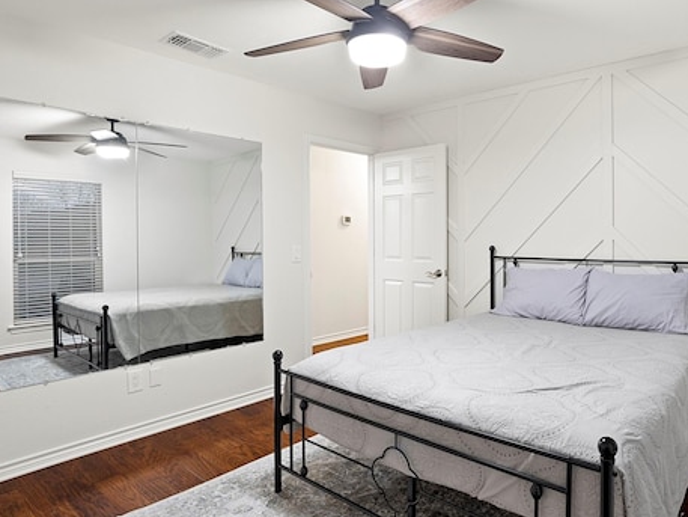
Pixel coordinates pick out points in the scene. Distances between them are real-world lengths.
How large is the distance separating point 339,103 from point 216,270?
6.31ft

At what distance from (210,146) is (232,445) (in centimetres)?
211

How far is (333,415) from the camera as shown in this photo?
231 cm

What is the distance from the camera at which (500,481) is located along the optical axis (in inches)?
64.8

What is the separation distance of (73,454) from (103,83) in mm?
2286

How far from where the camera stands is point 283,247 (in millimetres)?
4155

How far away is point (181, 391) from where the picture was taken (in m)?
3.65

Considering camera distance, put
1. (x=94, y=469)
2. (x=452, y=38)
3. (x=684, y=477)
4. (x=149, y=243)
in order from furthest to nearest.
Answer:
1. (x=149, y=243)
2. (x=94, y=469)
3. (x=452, y=38)
4. (x=684, y=477)

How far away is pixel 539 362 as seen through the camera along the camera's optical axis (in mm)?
2261

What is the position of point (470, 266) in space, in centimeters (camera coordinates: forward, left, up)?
(425, -114, -7)

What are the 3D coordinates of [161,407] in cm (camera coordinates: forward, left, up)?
(354, 124, -103)

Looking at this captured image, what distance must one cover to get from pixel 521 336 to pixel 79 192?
113 inches

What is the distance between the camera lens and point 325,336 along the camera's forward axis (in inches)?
233

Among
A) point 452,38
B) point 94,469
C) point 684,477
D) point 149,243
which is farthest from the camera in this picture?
point 149,243

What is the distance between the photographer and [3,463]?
9.51 feet

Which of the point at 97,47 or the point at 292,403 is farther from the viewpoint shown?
the point at 97,47

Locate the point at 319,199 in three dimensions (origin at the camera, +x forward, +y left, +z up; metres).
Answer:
(5.84, 0.27, 0.70)

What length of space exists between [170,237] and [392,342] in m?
1.86

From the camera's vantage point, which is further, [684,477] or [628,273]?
[628,273]

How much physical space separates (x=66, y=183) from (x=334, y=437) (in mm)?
2246

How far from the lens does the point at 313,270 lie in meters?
5.81

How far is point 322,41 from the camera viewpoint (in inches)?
93.7
